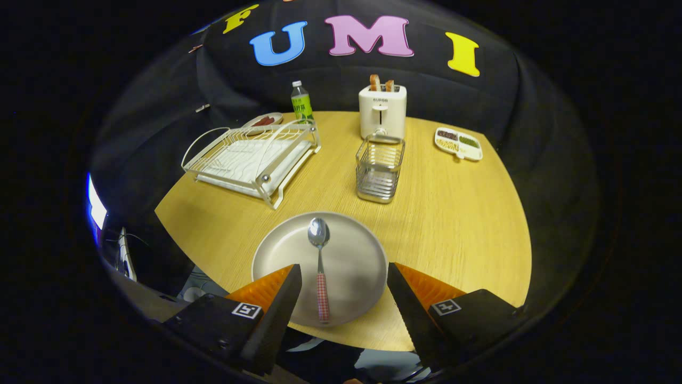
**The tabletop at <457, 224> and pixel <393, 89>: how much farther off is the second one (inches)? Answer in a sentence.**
Pixel <393, 89> is farther by 5 inches.

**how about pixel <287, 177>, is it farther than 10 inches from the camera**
Yes

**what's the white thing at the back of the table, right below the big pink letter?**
a toaster with bread in it

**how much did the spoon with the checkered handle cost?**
can't tell from the photo

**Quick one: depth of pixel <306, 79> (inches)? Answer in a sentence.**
The depth is 24 inches.

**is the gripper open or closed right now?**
it's open

